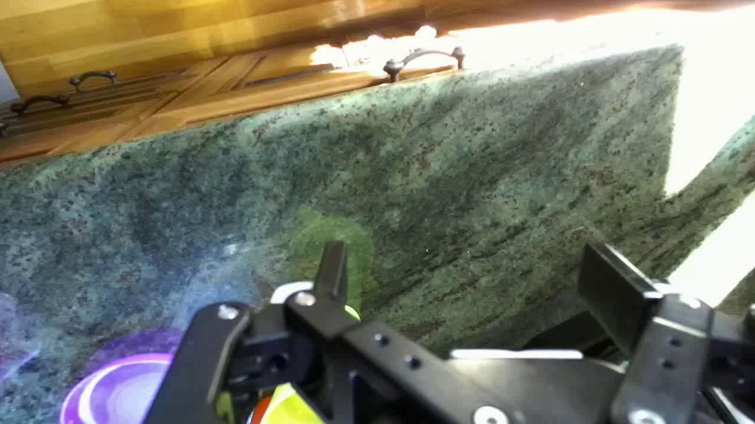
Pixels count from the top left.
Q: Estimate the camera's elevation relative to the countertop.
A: The camera is at 36.3cm.
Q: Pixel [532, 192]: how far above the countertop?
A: It's 0.0cm up.
